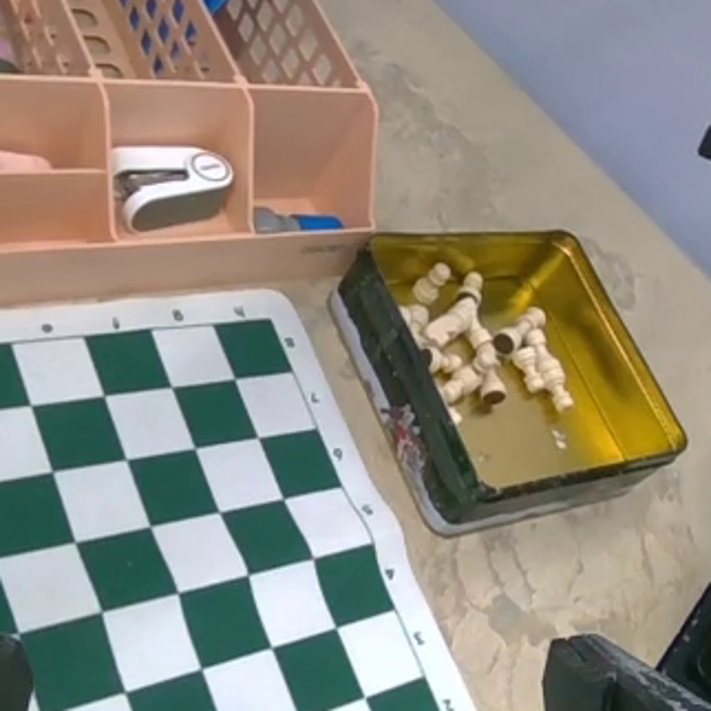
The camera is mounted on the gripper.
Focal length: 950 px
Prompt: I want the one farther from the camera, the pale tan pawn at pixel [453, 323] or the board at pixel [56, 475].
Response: The pale tan pawn

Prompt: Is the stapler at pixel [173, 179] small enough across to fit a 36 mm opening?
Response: No

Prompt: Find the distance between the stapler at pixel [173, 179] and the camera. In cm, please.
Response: ~49.9 cm

